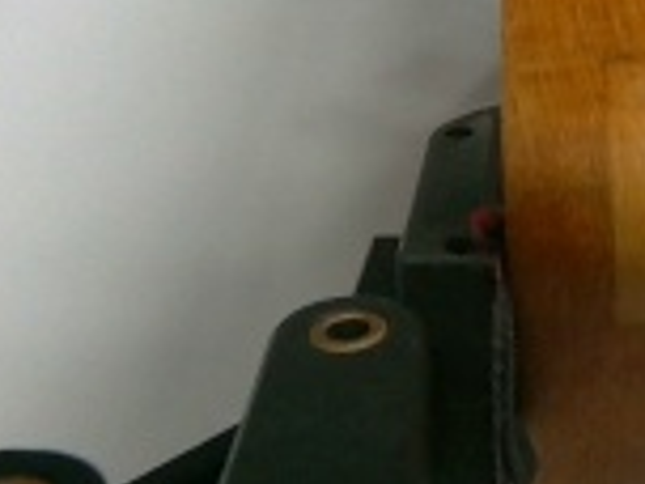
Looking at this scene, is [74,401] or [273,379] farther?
[74,401]

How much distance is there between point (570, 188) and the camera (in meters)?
0.071

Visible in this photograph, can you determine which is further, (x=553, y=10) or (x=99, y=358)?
(x=99, y=358)

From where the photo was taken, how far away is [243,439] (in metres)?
0.066

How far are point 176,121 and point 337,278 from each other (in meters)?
0.055

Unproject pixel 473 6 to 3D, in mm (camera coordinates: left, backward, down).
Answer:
(-44, -263, -69)

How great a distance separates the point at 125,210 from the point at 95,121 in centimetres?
2.6

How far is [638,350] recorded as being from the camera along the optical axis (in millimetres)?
79

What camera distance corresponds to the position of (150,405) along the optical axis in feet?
0.627

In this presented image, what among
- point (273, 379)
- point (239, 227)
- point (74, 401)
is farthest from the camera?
point (239, 227)

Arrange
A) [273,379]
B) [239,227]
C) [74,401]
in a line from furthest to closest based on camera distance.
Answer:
[239,227]
[74,401]
[273,379]

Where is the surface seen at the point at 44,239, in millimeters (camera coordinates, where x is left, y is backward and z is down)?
(55, -208, -1)

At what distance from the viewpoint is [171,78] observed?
23.5 cm

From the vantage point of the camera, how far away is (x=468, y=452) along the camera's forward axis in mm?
83

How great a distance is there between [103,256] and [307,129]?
5.6 cm

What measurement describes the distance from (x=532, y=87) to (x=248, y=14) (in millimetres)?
184

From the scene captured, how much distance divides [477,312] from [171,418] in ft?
0.402

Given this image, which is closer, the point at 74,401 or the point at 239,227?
the point at 74,401

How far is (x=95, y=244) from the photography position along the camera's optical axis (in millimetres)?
209

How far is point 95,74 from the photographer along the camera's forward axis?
0.233m

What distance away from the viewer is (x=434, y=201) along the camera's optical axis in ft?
0.289

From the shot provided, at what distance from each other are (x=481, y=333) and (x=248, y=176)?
0.149 m

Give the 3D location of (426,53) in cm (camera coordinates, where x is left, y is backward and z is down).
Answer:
(-2.8, -25.0, -5.2)
